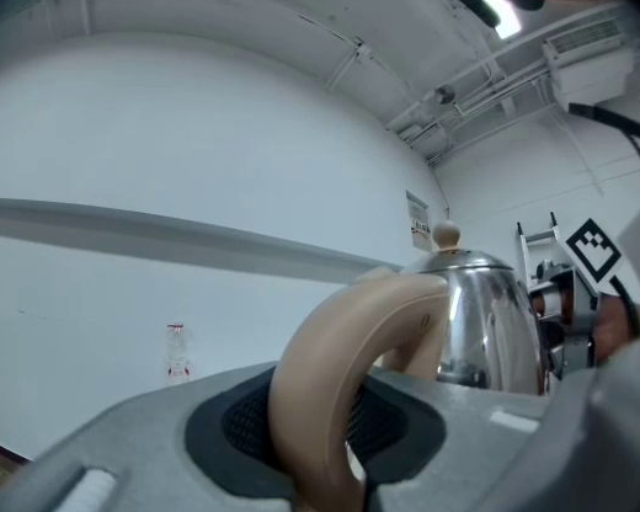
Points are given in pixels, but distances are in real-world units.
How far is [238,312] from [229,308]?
0.140 ft

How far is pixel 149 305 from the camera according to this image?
57.6 cm

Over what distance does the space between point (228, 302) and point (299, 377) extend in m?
0.810

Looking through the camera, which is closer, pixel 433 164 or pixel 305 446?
pixel 305 446

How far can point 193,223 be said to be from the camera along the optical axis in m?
0.639

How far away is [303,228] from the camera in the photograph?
2.797 ft

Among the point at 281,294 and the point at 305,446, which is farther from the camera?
the point at 281,294

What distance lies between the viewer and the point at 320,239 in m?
0.890

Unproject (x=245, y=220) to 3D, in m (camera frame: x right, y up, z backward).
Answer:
(-0.299, 0.146, -0.718)

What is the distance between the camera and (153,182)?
54.5 centimetres

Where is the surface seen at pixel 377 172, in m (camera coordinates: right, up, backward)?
(0.415, 0.608, -1.282)

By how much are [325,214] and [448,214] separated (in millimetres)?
1769

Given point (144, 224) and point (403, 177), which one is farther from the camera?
point (403, 177)

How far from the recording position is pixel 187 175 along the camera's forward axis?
0.624 metres

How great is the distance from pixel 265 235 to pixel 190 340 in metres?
0.555

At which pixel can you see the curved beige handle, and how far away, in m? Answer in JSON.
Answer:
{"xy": [319, 369], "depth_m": 0.068}

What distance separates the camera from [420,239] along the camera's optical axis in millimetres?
1409

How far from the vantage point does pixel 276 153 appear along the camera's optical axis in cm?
86.6
